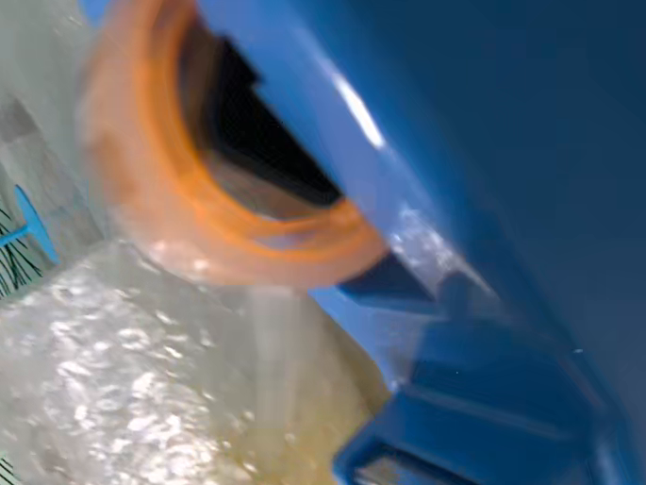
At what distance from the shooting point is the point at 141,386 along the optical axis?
147 millimetres

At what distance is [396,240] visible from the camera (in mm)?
68

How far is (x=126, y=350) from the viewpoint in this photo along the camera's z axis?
0.146 meters

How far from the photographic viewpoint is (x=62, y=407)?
0.146 meters

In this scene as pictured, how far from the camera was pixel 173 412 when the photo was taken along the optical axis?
0.148 meters

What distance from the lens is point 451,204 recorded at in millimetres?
62
